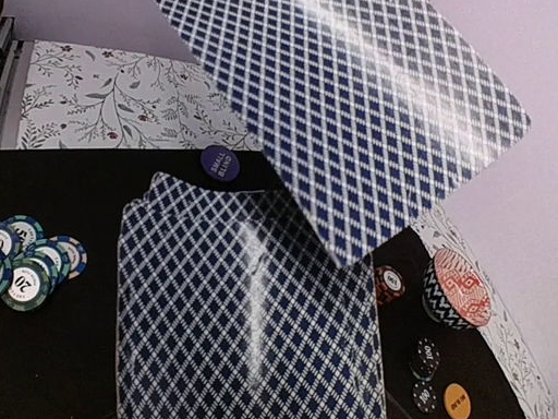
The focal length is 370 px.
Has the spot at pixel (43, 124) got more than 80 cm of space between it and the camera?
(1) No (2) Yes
(1)
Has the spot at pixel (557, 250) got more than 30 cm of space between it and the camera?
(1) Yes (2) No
(1)
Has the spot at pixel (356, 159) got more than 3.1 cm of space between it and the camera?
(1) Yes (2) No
(1)
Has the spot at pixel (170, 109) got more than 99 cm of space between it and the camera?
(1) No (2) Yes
(1)
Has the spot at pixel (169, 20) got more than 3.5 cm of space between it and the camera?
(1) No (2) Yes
(2)
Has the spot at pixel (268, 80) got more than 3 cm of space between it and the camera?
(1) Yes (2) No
(1)
